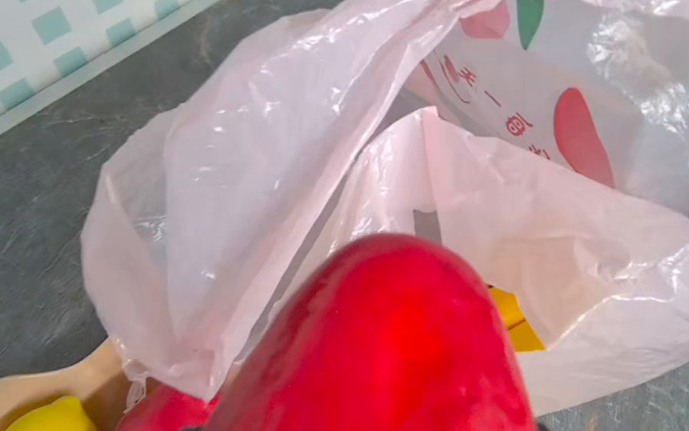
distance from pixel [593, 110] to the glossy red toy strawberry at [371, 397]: 18.7 centimeters
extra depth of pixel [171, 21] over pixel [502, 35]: 35.8 centimeters
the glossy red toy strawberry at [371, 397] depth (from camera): 6.7 centimeters
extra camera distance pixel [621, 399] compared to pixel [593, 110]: 22.5 centimeters
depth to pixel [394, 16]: 20.4 centimeters
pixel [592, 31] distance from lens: 19.4 centimeters
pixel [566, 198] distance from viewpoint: 20.9 centimeters
